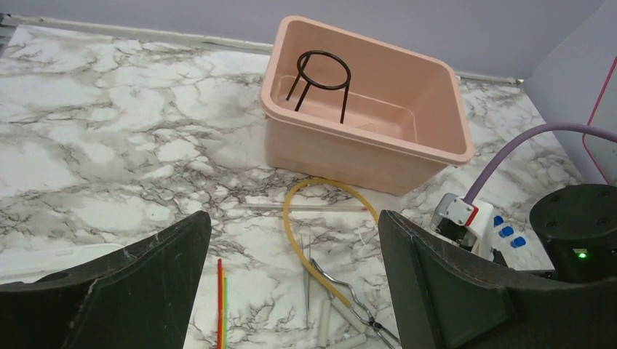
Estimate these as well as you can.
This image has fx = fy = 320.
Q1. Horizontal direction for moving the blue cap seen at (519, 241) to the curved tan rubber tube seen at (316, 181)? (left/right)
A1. left

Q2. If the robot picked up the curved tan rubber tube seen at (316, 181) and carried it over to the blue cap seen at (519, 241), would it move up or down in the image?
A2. down

